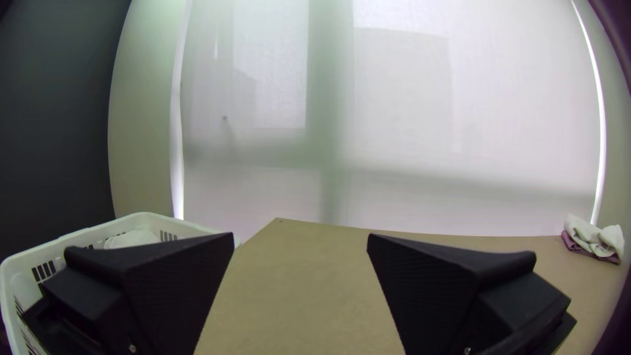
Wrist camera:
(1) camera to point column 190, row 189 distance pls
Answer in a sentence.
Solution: Point column 190, row 189 appears at a camera distance of 74 centimeters.
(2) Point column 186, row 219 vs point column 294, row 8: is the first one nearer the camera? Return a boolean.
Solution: False
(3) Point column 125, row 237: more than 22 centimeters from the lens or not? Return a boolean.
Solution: True
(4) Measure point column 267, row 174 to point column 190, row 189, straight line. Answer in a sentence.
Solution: Point column 267, row 174 and point column 190, row 189 sit about 31 centimeters from each other.
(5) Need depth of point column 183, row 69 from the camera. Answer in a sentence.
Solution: Relative to the camera, point column 183, row 69 sits at a depth of 66 centimeters.
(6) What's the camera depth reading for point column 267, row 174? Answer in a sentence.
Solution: Measured from the camera, point column 267, row 174 is 65 centimeters away.
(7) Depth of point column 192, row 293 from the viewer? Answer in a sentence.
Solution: The estimated depth of point column 192, row 293 from the camera is 7 centimeters.
